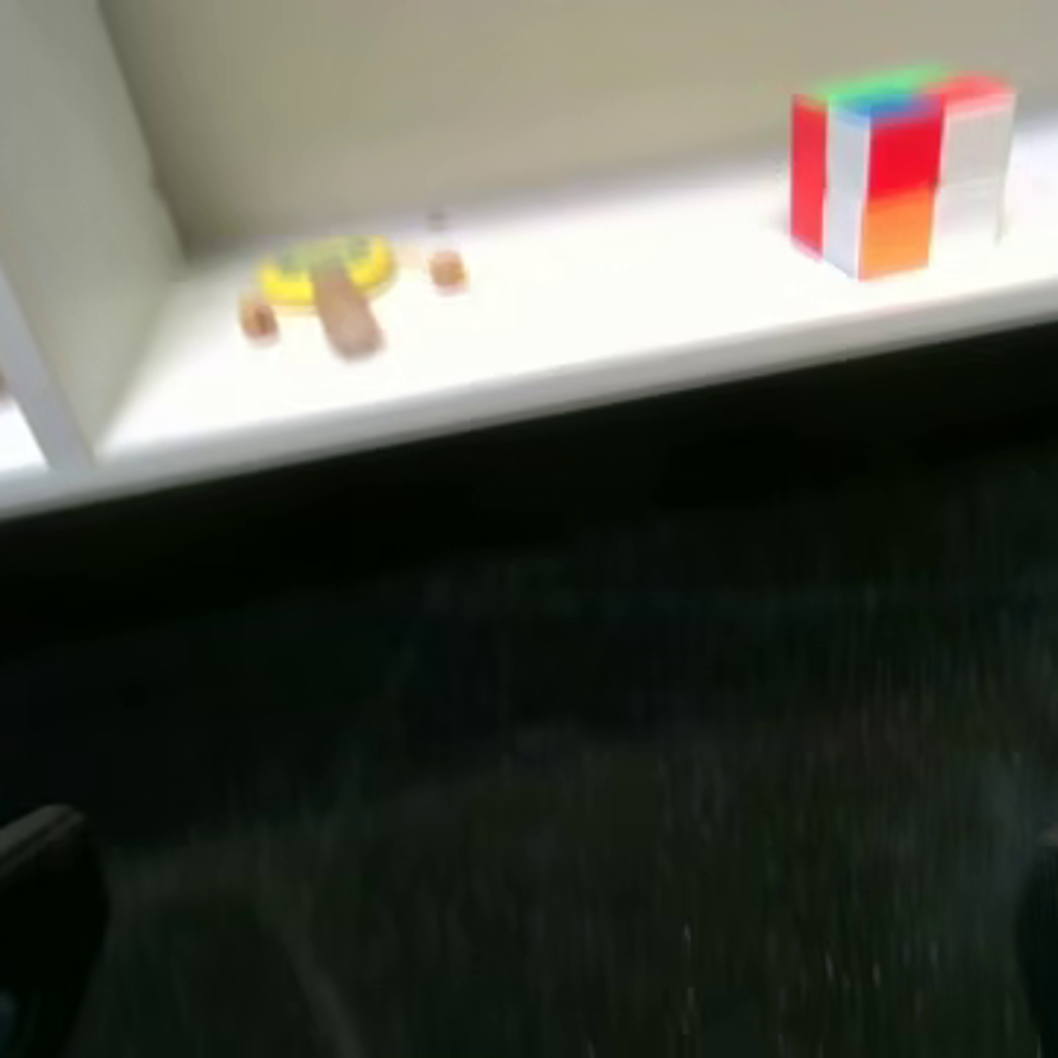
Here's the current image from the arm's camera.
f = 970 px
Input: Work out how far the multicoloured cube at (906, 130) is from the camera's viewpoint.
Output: 28.3 cm.
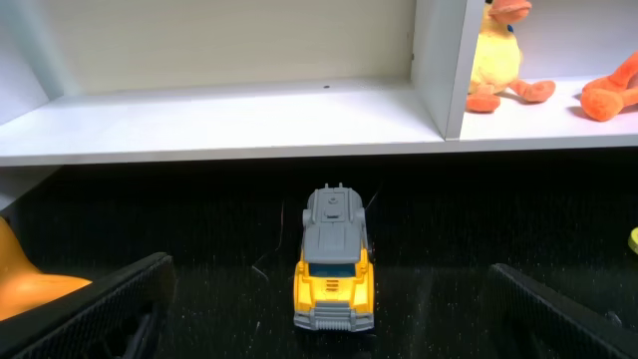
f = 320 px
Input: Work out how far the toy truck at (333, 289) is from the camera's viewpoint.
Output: 21.9 cm.
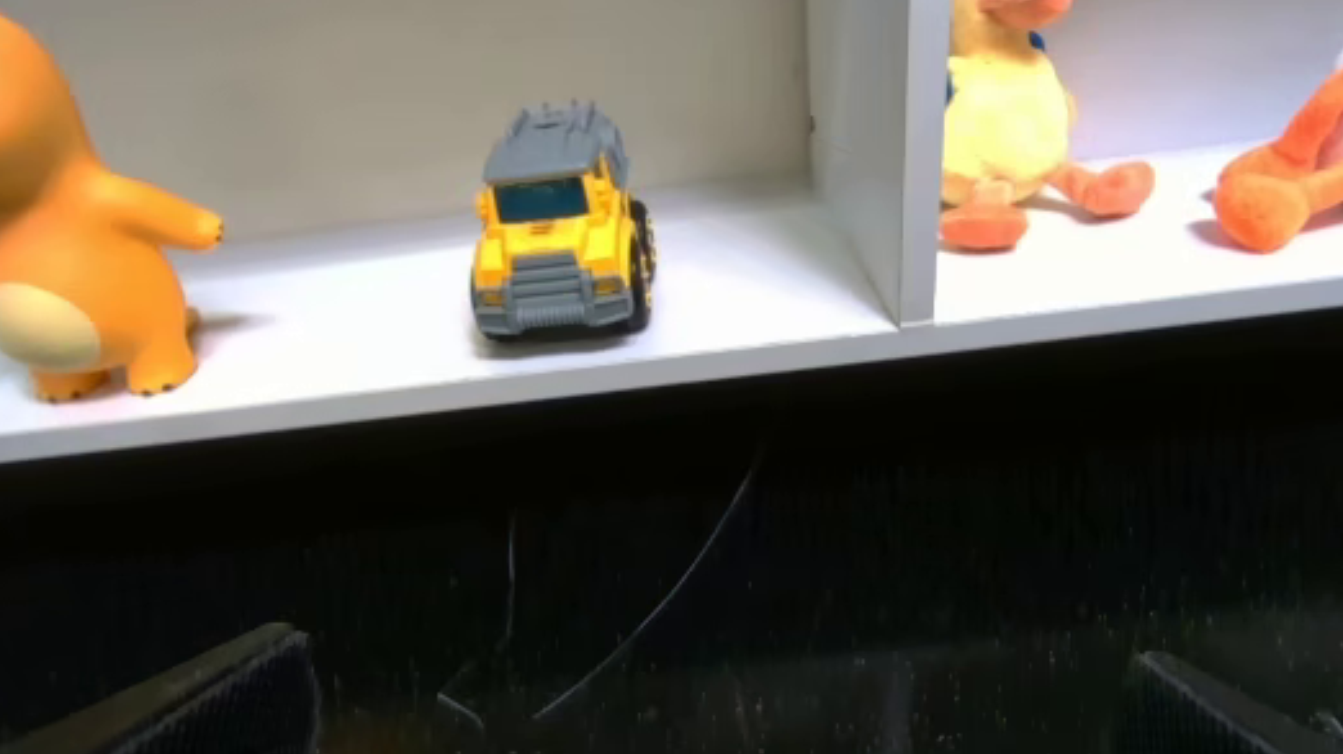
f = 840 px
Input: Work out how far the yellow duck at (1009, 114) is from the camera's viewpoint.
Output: 33.6 cm.
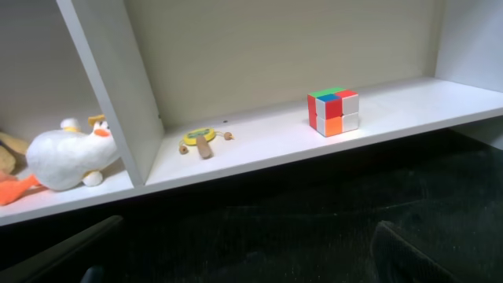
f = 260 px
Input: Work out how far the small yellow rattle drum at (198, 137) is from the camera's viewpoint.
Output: 39.7 cm.
